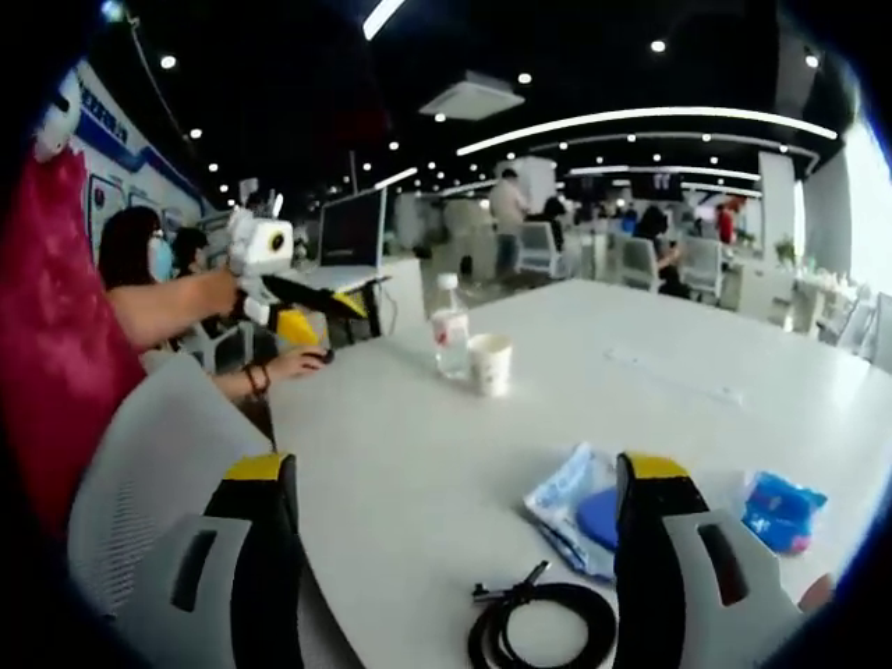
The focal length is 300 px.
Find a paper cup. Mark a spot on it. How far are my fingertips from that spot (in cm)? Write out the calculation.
Where the fingertips would meet: at (476, 449), depth ≈ 12.8 cm
Paper cup: at (491, 349), depth ≈ 46.2 cm
Ahead = object depth − fingertip depth = 46.2 − 12.8 = 33.4 cm
Right of the fingertips ≈ 5.1 cm
Down from the fingertips ≈ -2.4 cm
Distance = √(ahead² + right² + down²) = √(33.4² + 5.1² + (-2.4)²) = 33.9 cm
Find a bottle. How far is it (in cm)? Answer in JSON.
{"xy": [450, 314], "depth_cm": 48.0}
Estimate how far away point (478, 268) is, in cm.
481.1
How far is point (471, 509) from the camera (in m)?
0.259
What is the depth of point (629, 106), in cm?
246.6
